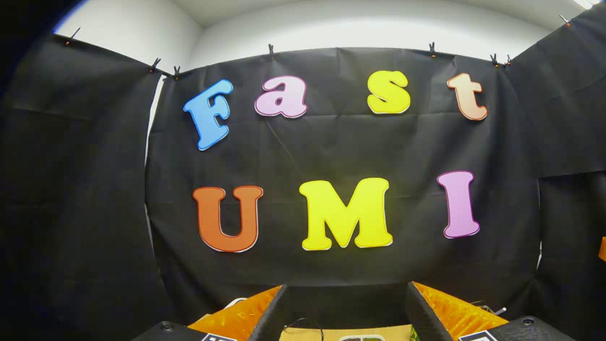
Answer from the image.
1. please estimate depth for the spot at pixel (450, 95)
0.799 m
2. Checking: how far is the spot at pixel (450, 95) from the spot at pixel (277, 153)?
0.782 m
3. depth from camera for the spot at pixel (361, 161)
0.845 m
4. Say how far the spot at pixel (436, 24) is from the spot at pixel (188, 229).
1.702 m
5. Judging from the image, how far is the spot at pixel (343, 51) from the spot at pixel (361, 161)?
0.598 m
6. depth from camera for the spot at pixel (277, 153)
0.895 m
